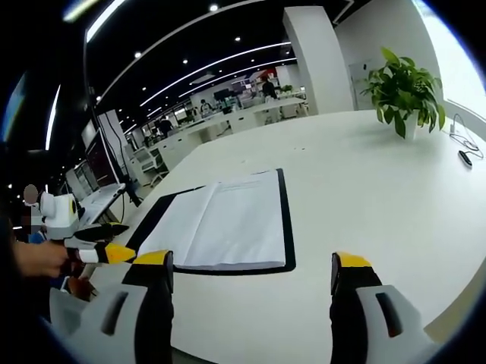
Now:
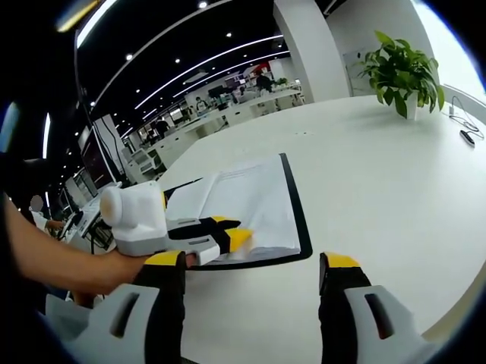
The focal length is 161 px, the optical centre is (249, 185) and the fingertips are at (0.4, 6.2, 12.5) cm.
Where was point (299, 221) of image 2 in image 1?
[287, 236]
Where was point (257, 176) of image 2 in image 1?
[254, 190]
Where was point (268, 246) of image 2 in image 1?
[257, 258]
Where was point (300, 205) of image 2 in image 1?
[290, 221]
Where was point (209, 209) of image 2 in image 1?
[207, 219]
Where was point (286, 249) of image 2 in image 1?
[272, 262]
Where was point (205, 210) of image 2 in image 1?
[204, 219]
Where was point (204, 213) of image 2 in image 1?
[203, 222]
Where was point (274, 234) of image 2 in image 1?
[264, 247]
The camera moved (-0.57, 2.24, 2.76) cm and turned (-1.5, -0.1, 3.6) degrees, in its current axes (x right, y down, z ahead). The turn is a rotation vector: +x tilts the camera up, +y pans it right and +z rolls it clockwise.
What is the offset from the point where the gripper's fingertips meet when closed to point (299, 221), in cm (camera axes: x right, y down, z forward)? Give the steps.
In image 1: (287, 236)
Lens distortion: small
Corrected for the turn = (287, 236) rotated by (1.5, 0.1, -3.6) degrees = (290, 229)
Disparity in x = 290 - 299 = -9 px, too small to triangulate
Depth by eye: about 23.6 cm
Right of the camera: about 7.8 cm
Down from the camera: about 5.5 cm
From the fingertips = (right, down, depth) - fingertips = (7.8, 5.5, 23.6) - (0.4, 6.2, 12.5) = (7.4, -0.7, 11.1) cm
Between the fingers? no
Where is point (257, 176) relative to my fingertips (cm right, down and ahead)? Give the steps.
In image 1: (254, 190)
Lens distortion: small
Corrected for the turn = (254, 190) rotated by (1.5, 0.1, -3.6) degrees = (254, 185)
Disparity in y = 185 - 176 = 9 px, too small to triangulate
Depth by eye: about 37.4 cm
Right of the camera = (x - centre x) * depth / focal length = (257 - 249) * 37.4 / 161 = 1.9 cm
Down from the camera = (y - centre y) * depth / focal length = (176 - 185) * 37.4 / 161 = -2.1 cm
From the fingertips = (right, down, depth) - fingertips = (1.9, -2.1, 37.4) - (0.4, 6.2, 12.5) = (1.5, -8.3, 24.9) cm
Between the fingers? no
